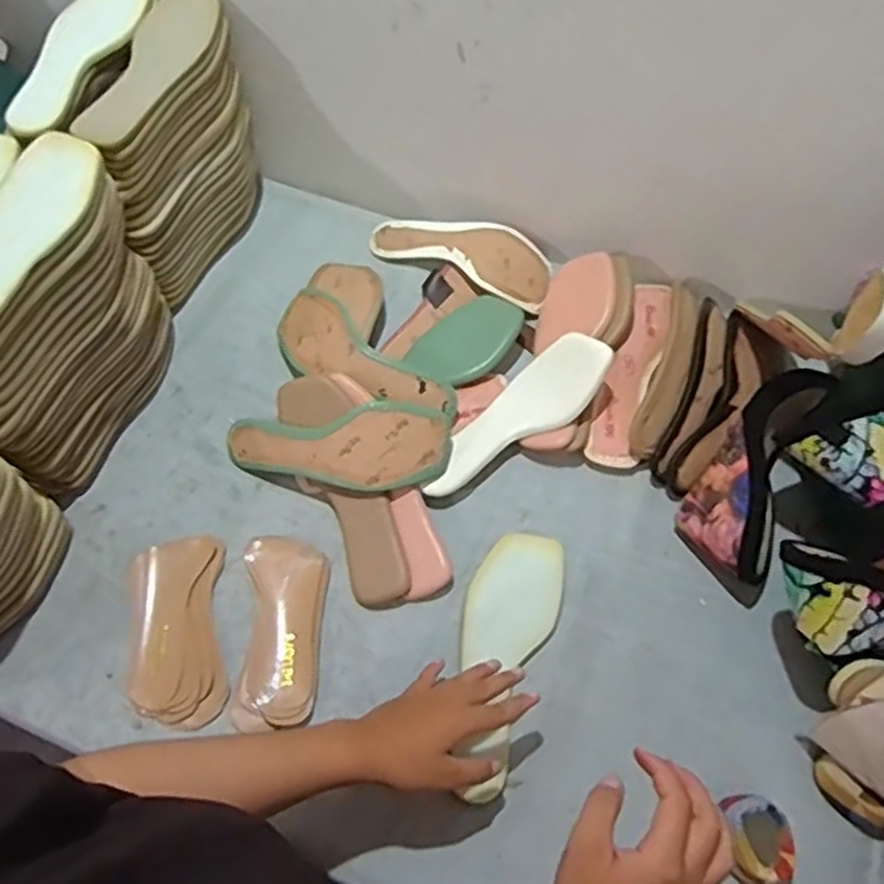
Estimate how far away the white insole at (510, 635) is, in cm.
67.0
